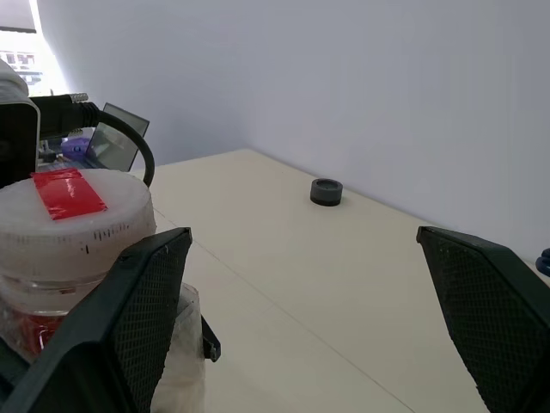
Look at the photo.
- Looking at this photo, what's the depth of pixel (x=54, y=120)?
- 6.0 inches
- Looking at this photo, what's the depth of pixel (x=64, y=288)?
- 3.3 inches
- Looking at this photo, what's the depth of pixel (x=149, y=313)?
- 2.8 inches
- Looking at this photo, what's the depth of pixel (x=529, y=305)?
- 2.4 inches
